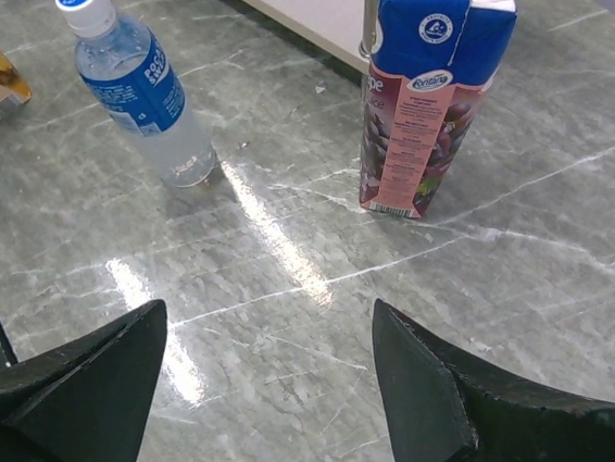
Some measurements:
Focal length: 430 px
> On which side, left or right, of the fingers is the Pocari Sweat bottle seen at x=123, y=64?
Looks like left.
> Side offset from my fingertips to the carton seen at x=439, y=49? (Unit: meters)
0.086 m right, more or less.
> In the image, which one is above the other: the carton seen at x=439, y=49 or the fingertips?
In the image, the carton seen at x=439, y=49 is above the fingertips.
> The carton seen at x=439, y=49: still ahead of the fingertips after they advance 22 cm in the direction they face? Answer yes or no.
no
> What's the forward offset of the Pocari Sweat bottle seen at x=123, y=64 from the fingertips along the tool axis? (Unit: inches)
8.4 in from the fingertips.
